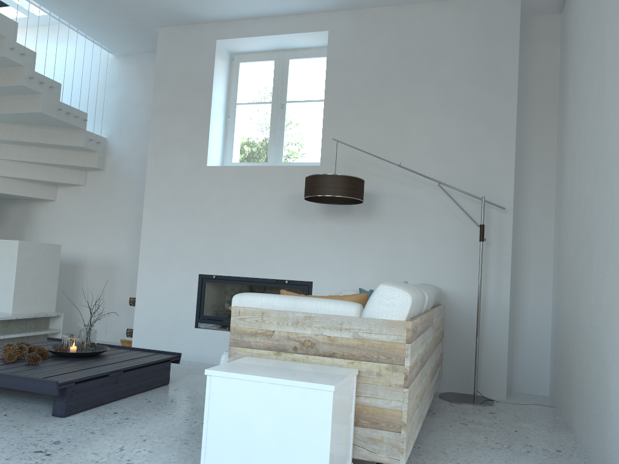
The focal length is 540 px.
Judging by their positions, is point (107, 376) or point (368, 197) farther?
point (368, 197)

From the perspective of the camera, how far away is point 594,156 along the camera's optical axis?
295 cm

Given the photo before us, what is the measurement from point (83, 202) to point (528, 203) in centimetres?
470

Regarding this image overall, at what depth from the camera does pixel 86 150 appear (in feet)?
19.4

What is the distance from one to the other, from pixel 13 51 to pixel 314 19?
274cm

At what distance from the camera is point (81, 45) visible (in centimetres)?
631

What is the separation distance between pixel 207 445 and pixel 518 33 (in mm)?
3938

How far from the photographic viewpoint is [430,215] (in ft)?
14.4

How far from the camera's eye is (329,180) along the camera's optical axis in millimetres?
4021

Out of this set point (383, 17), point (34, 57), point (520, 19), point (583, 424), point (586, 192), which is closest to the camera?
point (583, 424)

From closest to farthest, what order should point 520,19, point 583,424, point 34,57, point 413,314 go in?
1. point 413,314
2. point 583,424
3. point 520,19
4. point 34,57

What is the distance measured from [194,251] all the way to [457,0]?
3.18 metres

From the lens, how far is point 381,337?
2.19m

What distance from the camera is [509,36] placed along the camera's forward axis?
4325mm

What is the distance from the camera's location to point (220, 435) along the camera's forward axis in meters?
1.95

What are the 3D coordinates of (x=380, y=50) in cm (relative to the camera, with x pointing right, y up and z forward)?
(62, 163, 464)

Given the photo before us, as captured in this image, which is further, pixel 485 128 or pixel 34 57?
pixel 34 57

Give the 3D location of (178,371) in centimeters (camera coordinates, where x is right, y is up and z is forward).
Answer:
(-108, -110, 444)

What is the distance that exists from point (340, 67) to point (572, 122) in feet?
6.49

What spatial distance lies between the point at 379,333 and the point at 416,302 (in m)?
0.30

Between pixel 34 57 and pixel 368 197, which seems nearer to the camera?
pixel 368 197

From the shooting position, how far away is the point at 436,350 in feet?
11.7

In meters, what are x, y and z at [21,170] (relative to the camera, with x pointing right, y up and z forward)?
(-3.15, 0.75, 5.87)
